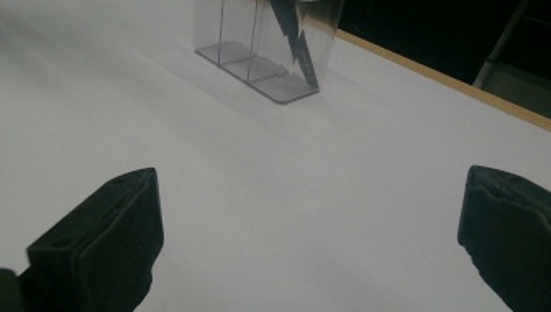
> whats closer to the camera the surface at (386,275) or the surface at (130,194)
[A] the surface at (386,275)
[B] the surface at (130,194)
[B]
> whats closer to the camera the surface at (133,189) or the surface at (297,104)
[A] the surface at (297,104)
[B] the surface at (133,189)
[B]
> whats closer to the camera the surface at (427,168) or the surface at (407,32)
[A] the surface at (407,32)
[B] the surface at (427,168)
[B]
